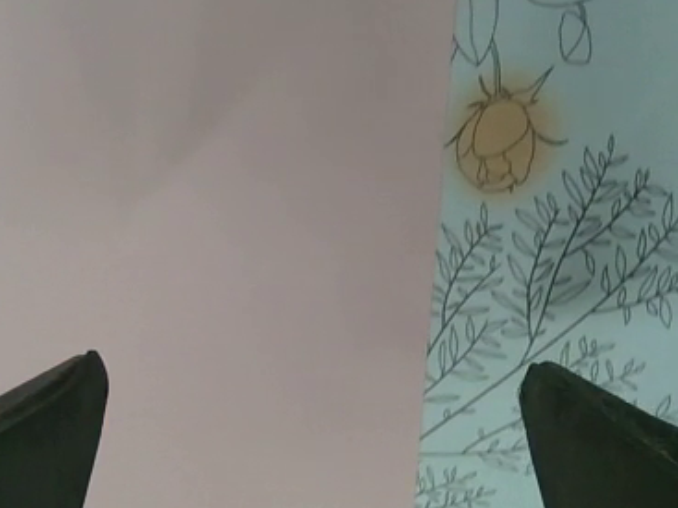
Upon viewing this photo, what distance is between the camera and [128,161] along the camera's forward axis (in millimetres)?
177

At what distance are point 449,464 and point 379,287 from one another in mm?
51

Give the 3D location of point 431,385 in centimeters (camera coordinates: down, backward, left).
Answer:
(3.2, -17.7, -2.2)

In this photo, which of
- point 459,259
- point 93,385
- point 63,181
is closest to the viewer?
point 93,385

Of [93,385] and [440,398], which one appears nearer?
[93,385]

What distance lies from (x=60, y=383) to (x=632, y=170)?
11.5 cm

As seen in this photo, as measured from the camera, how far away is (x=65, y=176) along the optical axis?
184mm

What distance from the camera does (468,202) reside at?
15.7 centimetres

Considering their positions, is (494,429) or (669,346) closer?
(669,346)

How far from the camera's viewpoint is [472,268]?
16.3 centimetres

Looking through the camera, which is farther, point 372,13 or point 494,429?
point 494,429

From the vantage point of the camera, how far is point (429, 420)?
0.593 ft

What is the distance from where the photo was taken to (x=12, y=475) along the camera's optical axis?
0.335ft

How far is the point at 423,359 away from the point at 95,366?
0.08 metres

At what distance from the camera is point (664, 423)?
107 mm

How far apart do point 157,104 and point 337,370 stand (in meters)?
0.08

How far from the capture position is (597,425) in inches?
4.28

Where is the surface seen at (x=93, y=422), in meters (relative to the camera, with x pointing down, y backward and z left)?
(0.033, -0.140, 0.048)

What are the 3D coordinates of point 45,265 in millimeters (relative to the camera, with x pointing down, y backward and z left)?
(3, -197, 81)

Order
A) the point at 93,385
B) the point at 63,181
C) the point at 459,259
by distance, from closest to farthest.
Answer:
the point at 93,385 → the point at 459,259 → the point at 63,181

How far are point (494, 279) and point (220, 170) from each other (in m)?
0.07

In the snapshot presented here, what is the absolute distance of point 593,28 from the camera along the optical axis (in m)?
0.14

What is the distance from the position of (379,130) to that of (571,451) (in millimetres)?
76
